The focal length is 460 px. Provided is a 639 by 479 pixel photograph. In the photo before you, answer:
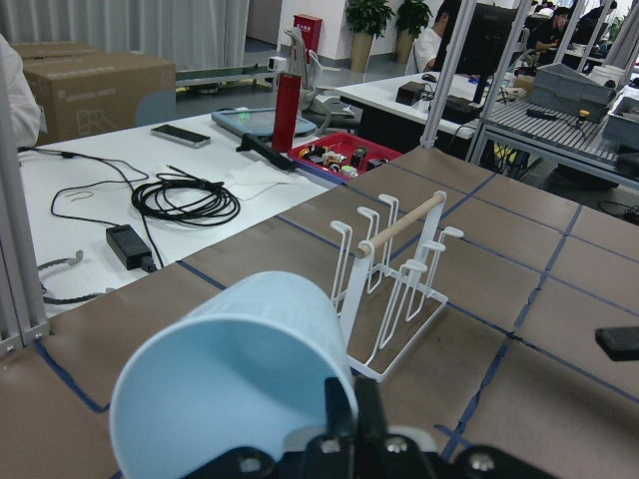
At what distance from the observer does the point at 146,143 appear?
1287 mm

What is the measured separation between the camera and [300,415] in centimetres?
18.8

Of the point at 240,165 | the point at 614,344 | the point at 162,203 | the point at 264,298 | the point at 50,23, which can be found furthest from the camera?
the point at 50,23

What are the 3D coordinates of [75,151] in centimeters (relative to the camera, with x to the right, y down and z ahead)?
(-62.5, -22.9, 117.2)

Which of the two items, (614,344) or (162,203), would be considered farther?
(162,203)

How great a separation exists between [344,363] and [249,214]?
3.027ft

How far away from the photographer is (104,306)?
0.62 m

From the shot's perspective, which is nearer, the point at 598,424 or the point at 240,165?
the point at 598,424

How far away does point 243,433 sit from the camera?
181 millimetres

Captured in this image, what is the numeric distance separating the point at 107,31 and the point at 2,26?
2.360 feet

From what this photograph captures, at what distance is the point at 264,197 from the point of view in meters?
1.13

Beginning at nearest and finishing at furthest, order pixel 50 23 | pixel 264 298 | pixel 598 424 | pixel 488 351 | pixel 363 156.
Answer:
pixel 264 298
pixel 598 424
pixel 488 351
pixel 363 156
pixel 50 23

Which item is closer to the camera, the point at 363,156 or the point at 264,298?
the point at 264,298

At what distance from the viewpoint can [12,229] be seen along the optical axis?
46.9 cm

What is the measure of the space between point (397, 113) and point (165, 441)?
2.02 m

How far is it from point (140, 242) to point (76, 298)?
0.508 ft

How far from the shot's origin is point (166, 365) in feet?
0.54

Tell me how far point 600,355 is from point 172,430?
0.74 metres

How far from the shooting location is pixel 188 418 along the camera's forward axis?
16.9 centimetres

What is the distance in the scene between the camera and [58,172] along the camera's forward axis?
107.0 cm

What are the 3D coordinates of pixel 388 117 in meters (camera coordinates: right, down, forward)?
(0.309, -0.576, 2.144)

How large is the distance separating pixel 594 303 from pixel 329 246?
487 mm

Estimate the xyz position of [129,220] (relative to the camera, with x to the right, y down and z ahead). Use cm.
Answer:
(-39.5, -4.4, 94.8)
